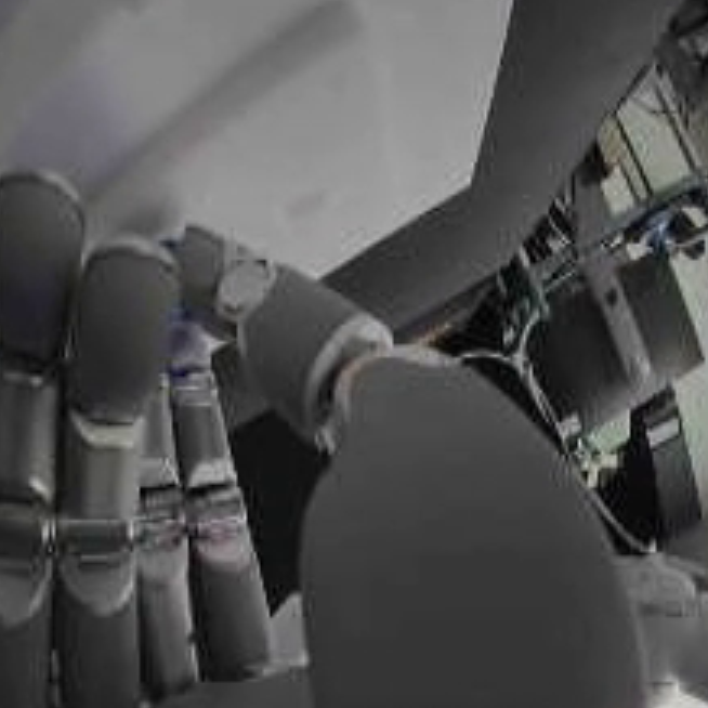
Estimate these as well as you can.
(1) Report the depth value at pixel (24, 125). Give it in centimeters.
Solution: That's 6.3 cm.
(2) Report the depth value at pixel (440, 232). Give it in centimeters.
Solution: Depth: 31.5 cm.
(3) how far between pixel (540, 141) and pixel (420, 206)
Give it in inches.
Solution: It's about 3.5 in.
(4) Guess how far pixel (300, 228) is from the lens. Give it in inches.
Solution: The depth is 6.9 in.
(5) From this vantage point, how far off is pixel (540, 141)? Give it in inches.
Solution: 9.8 in or so.
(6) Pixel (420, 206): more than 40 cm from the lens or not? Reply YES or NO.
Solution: NO
